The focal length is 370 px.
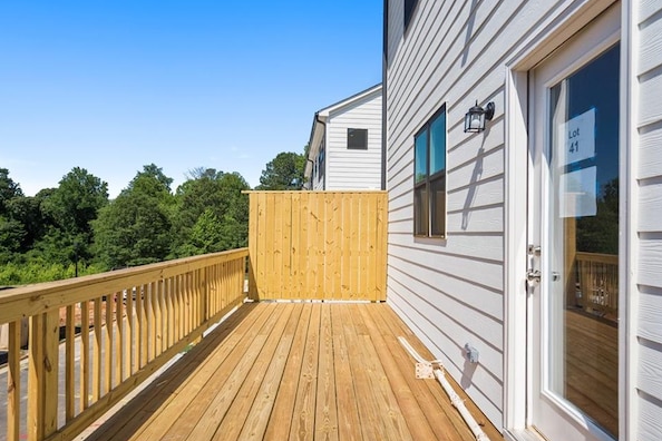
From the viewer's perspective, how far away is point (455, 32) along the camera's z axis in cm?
299

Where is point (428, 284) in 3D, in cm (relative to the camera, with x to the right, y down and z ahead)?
(95, 63, 367)

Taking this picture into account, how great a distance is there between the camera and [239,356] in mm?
3375

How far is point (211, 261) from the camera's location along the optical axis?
4.13 meters

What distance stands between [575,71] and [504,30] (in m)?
0.64

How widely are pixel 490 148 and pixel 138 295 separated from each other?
2.52 meters

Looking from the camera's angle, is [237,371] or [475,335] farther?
[237,371]

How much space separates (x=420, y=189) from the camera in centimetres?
403

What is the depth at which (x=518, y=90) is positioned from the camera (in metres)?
2.06

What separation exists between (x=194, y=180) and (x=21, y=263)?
15.9 metres

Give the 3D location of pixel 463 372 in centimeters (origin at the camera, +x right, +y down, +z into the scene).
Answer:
(95, 110, 269)

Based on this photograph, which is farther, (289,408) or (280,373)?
(280,373)

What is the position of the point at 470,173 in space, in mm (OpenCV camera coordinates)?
(971, -328, 2625)

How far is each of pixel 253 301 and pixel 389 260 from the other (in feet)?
7.50

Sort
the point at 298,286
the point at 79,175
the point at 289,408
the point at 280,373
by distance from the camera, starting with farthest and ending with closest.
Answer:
the point at 79,175, the point at 298,286, the point at 280,373, the point at 289,408

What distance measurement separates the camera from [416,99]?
4277mm

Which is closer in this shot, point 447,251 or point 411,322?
point 447,251

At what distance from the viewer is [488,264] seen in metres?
2.31

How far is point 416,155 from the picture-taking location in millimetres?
4235

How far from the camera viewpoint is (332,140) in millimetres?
10015

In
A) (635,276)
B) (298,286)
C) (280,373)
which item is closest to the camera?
(635,276)

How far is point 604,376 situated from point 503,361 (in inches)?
23.2

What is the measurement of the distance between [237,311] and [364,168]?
5.80 metres
